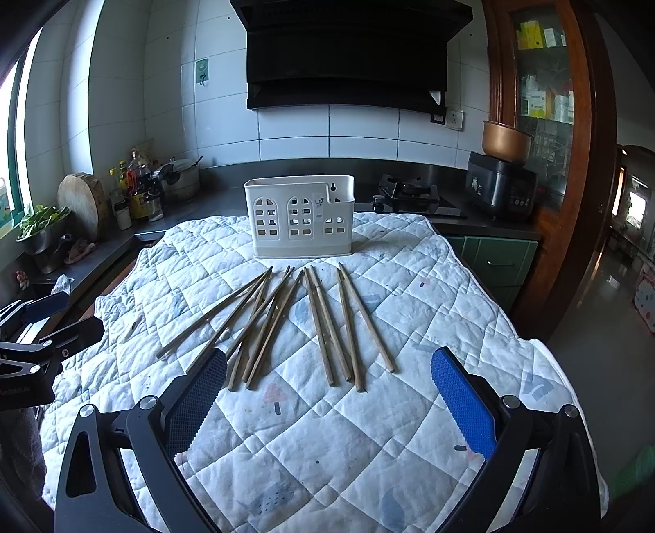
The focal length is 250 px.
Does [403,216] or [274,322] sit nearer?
[274,322]

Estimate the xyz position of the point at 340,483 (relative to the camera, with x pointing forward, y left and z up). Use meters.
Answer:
(0.160, -0.012, -0.170)

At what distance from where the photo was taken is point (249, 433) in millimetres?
196

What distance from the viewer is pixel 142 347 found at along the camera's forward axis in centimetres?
27.2

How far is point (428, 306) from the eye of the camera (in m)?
0.355

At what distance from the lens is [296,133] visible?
3.354 feet

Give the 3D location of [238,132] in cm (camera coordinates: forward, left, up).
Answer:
(100.0, 41.5, 69.4)

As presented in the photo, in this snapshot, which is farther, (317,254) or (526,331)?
(526,331)

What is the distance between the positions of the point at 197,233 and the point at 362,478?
2.073 feet

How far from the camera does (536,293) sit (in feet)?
2.631

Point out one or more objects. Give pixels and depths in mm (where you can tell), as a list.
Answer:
- wooden cabinet (545,82)
- round wooden board (82,201)
- black cooker (502,186): 716 mm
- gas stove (409,192): 891 mm
- dark counter (213,197): 991 mm

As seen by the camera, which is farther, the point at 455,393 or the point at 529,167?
the point at 529,167

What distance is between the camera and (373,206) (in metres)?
0.814

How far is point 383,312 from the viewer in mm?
346

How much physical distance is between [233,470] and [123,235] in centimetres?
92.8

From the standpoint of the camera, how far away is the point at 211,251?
1.646 feet

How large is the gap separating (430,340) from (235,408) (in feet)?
0.802

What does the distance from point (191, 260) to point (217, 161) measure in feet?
2.767
